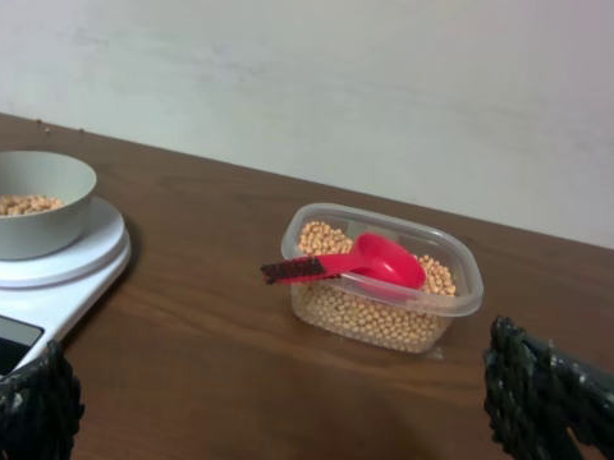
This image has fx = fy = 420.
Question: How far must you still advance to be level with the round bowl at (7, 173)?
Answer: 11.0 in.

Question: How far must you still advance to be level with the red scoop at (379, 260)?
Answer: 8.4 in.

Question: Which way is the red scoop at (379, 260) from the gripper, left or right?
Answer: Right.

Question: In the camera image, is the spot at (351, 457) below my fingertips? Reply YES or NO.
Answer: YES.

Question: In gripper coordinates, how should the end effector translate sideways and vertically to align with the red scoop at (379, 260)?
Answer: Right by 3.4 in, then down by 3.4 in.

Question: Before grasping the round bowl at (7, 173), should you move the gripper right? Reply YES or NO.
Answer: NO.

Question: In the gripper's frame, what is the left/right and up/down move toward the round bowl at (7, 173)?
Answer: Left by 9.2 in, then down by 1.4 in.

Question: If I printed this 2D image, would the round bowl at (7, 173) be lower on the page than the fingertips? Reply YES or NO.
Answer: NO.

